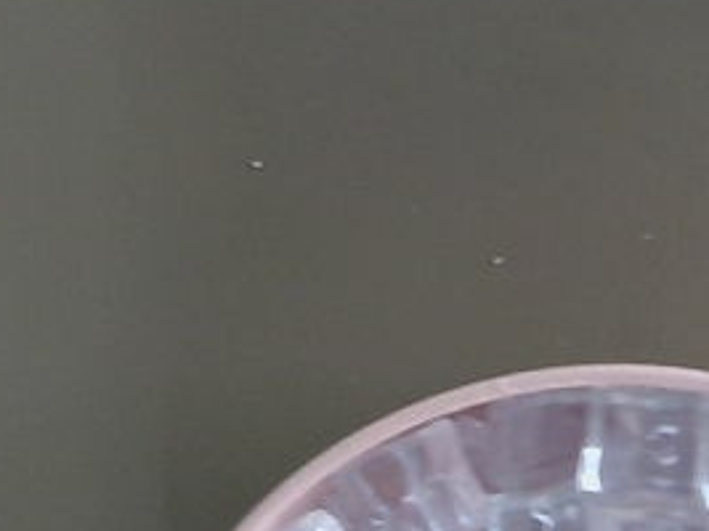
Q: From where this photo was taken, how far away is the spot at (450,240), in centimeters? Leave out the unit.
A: 33.3
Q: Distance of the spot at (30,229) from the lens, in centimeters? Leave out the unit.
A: 35.5
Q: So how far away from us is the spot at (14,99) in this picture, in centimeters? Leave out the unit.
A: 35.1
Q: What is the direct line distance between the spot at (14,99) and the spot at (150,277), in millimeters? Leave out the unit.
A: 64
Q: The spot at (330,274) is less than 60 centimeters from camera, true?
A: yes
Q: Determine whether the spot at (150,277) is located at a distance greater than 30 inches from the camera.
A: no
